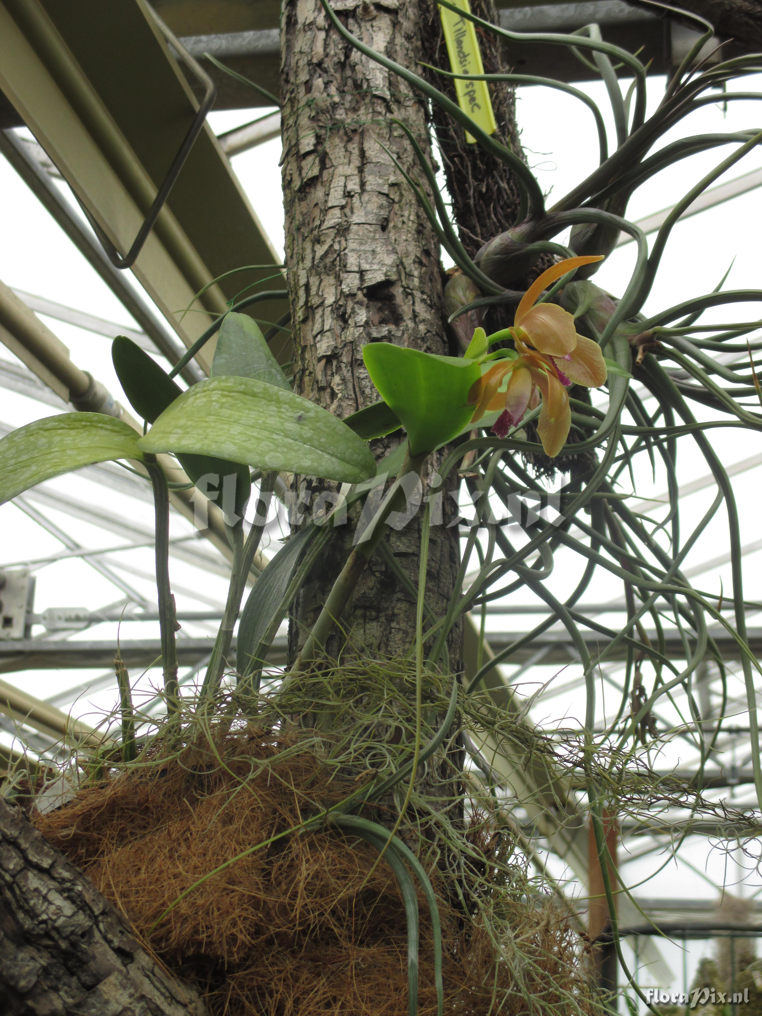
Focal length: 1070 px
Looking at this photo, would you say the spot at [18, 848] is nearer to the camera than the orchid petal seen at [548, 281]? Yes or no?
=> yes
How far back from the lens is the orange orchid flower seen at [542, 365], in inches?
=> 19.9 inches, roughly.
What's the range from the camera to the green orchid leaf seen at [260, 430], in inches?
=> Looks like 18.9 inches.
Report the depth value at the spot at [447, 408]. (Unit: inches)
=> Maybe 19.1 inches.
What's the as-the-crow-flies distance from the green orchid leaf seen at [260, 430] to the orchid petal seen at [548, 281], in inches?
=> Approximately 6.0 inches.
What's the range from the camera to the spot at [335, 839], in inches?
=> About 20.1 inches.
